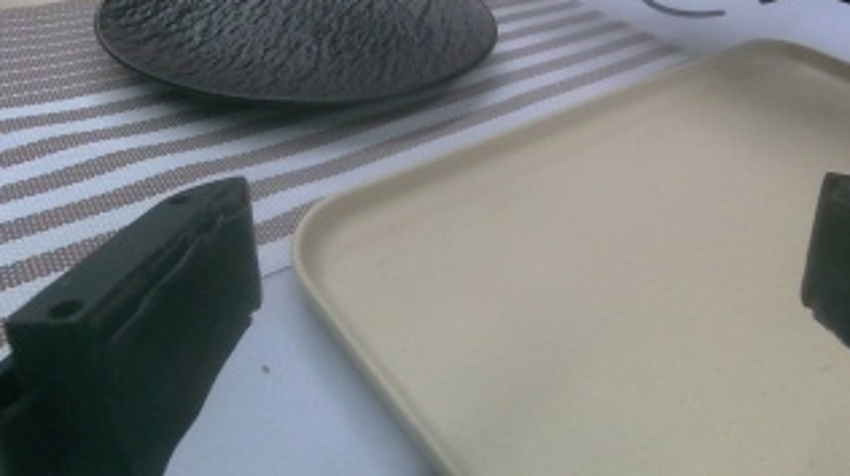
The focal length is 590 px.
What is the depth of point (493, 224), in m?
0.226
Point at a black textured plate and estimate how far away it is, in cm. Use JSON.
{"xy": [275, 28], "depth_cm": 33.7}
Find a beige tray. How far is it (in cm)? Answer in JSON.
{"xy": [552, 281], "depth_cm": 20.5}
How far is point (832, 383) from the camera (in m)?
0.183
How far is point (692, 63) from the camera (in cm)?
35.5
